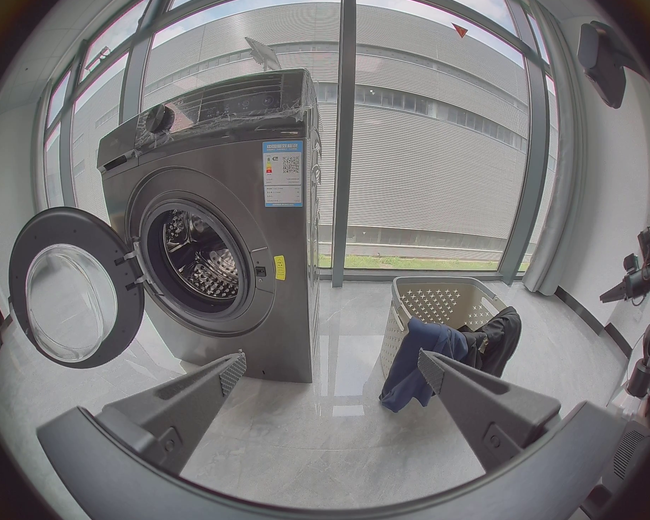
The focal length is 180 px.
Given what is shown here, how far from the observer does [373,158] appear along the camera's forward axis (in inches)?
37.41

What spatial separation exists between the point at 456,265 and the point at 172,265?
5.654ft

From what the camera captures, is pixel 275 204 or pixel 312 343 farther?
pixel 312 343

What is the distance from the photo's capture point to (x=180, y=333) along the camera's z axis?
503 mm

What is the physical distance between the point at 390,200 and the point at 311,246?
2.830 ft

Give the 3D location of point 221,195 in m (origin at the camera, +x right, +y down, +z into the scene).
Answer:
(-0.196, -0.123, 0.312)

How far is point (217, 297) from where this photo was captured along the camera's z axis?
0.518m

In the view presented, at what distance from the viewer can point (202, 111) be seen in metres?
0.231

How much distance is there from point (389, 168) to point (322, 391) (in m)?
1.144

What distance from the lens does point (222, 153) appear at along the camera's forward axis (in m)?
0.272

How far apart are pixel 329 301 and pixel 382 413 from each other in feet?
2.105

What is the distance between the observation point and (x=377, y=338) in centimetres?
79.2

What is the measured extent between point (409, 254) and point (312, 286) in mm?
1016

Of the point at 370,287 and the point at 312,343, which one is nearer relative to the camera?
the point at 312,343

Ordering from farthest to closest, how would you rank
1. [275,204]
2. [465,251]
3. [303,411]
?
1. [465,251]
2. [303,411]
3. [275,204]

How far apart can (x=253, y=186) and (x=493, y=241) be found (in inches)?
68.61

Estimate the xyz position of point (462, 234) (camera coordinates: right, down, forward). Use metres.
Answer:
(1.007, -0.192, 1.152)

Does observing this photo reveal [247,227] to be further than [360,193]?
No

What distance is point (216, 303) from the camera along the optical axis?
0.503 m

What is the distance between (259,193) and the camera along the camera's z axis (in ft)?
0.998

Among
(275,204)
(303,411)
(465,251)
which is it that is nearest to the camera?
(275,204)

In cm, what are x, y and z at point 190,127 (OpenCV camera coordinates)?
(-24.2, -23.7, 24.0)

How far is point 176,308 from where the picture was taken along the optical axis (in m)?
0.461
